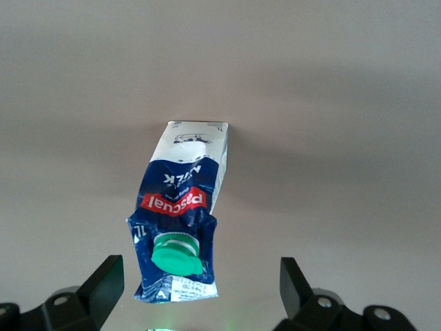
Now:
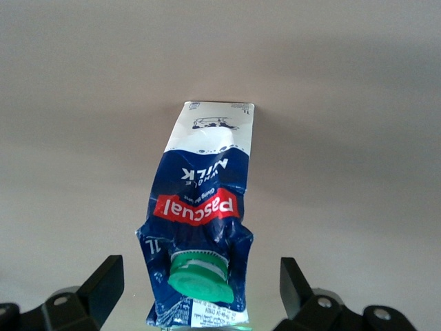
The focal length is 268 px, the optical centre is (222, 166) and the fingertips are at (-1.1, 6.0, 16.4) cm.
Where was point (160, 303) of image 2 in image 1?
[145, 278]
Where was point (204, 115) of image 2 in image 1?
[184, 132]
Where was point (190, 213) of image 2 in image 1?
[170, 207]
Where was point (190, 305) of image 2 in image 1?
[170, 283]
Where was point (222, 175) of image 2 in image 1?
[195, 177]
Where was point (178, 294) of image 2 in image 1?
[160, 271]
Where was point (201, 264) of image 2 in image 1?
[177, 242]
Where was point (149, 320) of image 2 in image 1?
[137, 295]
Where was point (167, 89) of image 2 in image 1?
[153, 110]
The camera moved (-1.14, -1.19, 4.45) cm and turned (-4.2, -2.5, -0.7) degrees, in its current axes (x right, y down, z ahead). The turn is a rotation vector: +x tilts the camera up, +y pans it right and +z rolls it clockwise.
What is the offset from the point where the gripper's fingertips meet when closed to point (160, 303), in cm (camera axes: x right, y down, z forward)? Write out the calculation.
In image 1: (145, 278)
Lens distortion: small
Without the rotation = (145, 278) rotated by (4.2, 2.5, 0.7) degrees = (158, 254)
Disparity in y = 254 - 303 = -49 px
Pixels from centre = 254 - 166 = 88 px
Depth = (focal length · move down - pixels from centre · move ahead) / disparity = (268 · (-1.19) - 88 · 4.45) / (-49) = (-318.92 - 391.6) / (-49) = -710.52 / (-49) = 14.5 cm
Right of the camera = (x - centre x) · depth / focal length = (160 - 222) · 14.5 / 268 = -3.4 cm
Down from the camera = (y - centre y) · depth / focal length = (303 - 166) · 14.5 / 268 = 7.4 cm
Offset = (right, down, depth) - fingertips = (-3.4, 7.4, 14.5) - (-1.1, 6.0, 16.4) = (-2.3, 1.4, -1.9) cm
If I closed now, would that point be between the fingertips? maybe
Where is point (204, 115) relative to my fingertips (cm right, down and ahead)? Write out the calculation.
In image 1: (184, 132)
Lens distortion: small
Without the rotation = (184, 132) rotated by (4.2, 2.5, 0.7) degrees = (196, 112)
Disparity in x = 196 - 204 = -8 px, too small to triangulate
Depth ≈ 24.0 cm
Right of the camera = (x - centre x) · depth / focal length = (204 - 222) · 24.0 / 268 = -1.6 cm
Down from the camera = (y - centre y) · depth / focal length = (115 - 166) · 24.0 / 268 = -4.6 cm
Offset = (right, down, depth) - fingertips = (-1.6, -4.6, 24.0) - (-1.1, 6.0, 16.4) = (-0.5, -10.6, 7.6) cm
If I closed now, would that point be between the fingertips? no
